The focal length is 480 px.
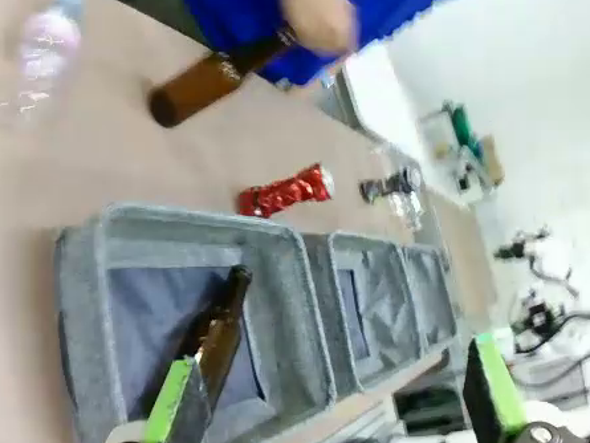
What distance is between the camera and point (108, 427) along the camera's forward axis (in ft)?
0.98

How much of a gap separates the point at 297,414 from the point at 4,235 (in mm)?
362

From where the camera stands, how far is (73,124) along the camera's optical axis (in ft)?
1.44

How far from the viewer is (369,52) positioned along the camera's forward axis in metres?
1.62

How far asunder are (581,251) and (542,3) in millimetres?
1803

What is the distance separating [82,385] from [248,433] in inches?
8.83

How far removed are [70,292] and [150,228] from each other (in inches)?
4.49

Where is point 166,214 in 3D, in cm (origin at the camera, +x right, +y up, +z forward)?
(-11.2, 0.7, 40.9)

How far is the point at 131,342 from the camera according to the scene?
410mm

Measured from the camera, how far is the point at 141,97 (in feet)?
1.76

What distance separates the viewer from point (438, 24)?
323.8cm

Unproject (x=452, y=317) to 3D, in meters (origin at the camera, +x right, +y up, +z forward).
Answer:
(0.378, -0.225, 1.090)

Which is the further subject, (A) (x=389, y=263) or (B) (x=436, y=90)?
(B) (x=436, y=90)

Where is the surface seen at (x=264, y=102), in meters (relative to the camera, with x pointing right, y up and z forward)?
(-0.050, 0.202, 0.802)

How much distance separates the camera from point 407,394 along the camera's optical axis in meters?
2.53

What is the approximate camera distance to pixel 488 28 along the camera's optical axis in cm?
315.0

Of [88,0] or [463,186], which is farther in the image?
[463,186]

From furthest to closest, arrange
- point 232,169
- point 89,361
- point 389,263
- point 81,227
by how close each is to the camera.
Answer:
point 389,263, point 232,169, point 81,227, point 89,361

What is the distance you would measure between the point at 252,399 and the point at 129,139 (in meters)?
0.32

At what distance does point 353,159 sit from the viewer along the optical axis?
108.5 centimetres

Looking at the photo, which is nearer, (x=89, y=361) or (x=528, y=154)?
(x=89, y=361)

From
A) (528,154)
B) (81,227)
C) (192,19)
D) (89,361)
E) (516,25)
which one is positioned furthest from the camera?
(528,154)

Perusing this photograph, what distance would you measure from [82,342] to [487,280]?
2.67 meters
